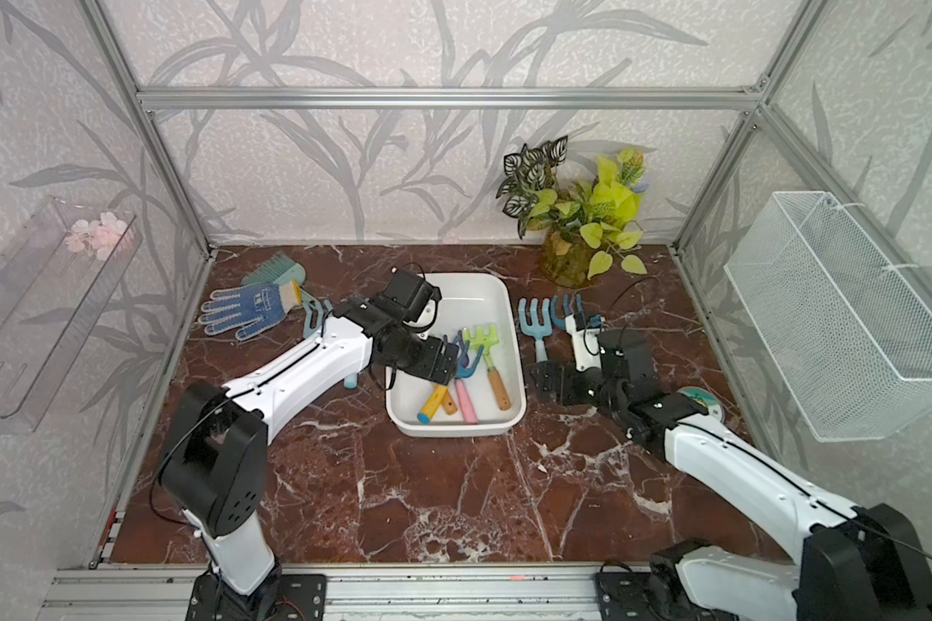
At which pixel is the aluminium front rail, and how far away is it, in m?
(75, 603), 0.766 m
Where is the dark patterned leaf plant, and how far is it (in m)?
(528, 171), 1.055 m
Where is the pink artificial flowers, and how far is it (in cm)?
(100, 236), 77.9 cm
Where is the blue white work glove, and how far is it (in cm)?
(243, 311), 109.9 cm
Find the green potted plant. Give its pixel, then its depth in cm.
(581, 228), 94.1 cm
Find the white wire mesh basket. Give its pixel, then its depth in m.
(835, 355), 0.789 m
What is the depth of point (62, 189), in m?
0.798
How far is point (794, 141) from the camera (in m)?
0.881
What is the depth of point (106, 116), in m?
0.901
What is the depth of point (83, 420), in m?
0.844
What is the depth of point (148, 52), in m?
0.904
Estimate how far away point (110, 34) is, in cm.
85.5
